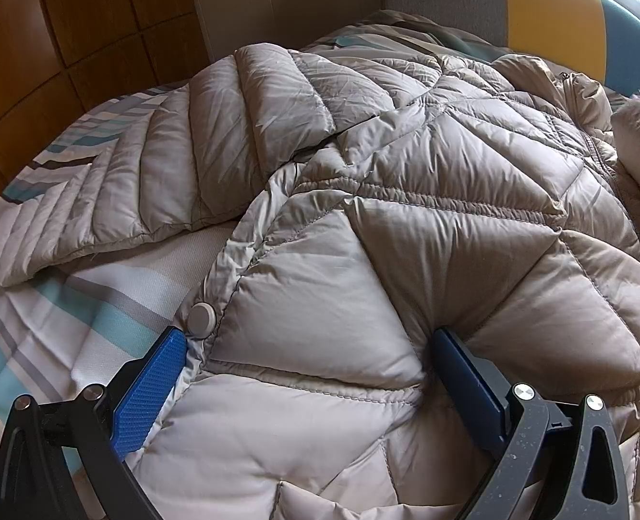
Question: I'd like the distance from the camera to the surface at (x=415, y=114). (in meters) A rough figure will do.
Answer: around 0.15 m

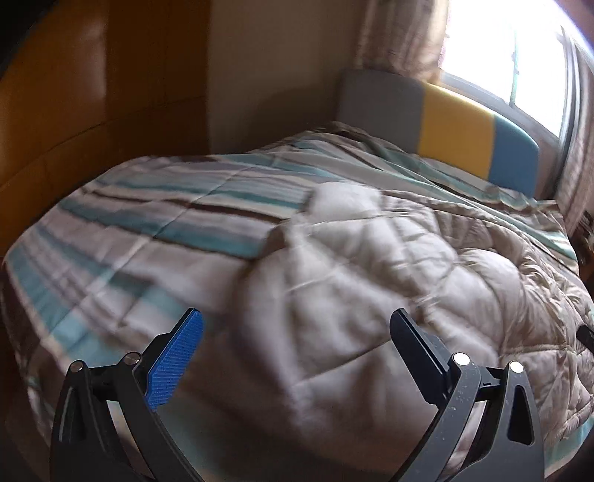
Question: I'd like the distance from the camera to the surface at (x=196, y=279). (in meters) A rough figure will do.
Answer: around 0.23 m

